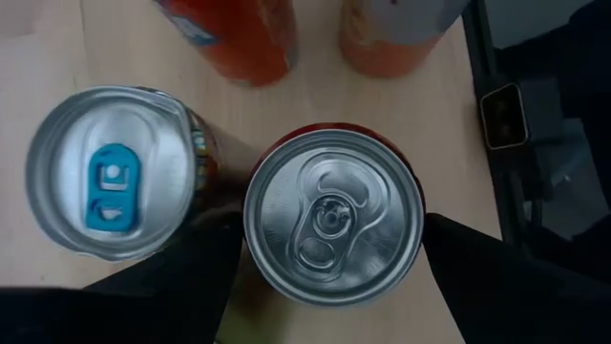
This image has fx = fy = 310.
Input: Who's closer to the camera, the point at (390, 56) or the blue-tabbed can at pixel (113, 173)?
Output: The blue-tabbed can at pixel (113, 173)
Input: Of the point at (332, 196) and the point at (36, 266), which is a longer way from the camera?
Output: The point at (36, 266)
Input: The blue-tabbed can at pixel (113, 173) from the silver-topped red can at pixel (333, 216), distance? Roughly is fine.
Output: 7 cm
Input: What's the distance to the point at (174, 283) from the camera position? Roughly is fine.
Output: 6 cm
